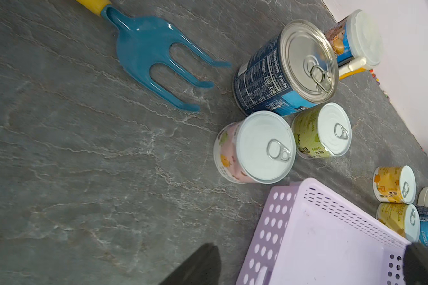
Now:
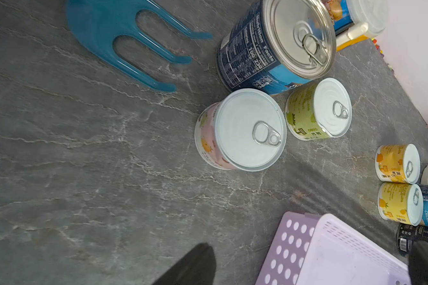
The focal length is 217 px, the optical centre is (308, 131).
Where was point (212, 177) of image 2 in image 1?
[224, 190]
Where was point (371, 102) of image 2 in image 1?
[369, 125]
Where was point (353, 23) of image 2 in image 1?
[353, 57]
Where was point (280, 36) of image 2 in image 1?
[293, 67]
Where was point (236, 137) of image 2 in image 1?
[251, 152]
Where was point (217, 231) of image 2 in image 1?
[226, 241]
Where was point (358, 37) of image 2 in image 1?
[357, 69]
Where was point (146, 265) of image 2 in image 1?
[162, 270]
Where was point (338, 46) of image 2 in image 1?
[340, 76]
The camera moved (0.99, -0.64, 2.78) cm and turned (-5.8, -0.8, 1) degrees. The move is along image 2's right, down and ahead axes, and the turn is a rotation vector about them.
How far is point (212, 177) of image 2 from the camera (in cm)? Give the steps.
In image 1: (224, 190)
Lens distortion: small
With the camera's turn undone = (224, 190) rotated by (5.8, 0.8, -1) degrees = (230, 168)
Parallax in x = 230 - 212 = 18 px
Pixels from centre = 230 - 308 = -78 px
Depth = (focal length * move right - pixels from centre * move ahead) / parallax = (217 * 0.99 - (-78) * 2.78) / 18 = (214.83 - (-216.84)) / 18 = 431.67 / 18 = 24.0 cm
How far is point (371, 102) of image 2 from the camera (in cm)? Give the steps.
In image 1: (369, 125)
Lens distortion: small
With the camera's turn undone = (369, 125) rotated by (5.8, 0.8, -1) degrees = (372, 102)
Parallax in x = 372 - 371 = 1 px, too small to triangulate
Depth by eye: about 46.8 cm
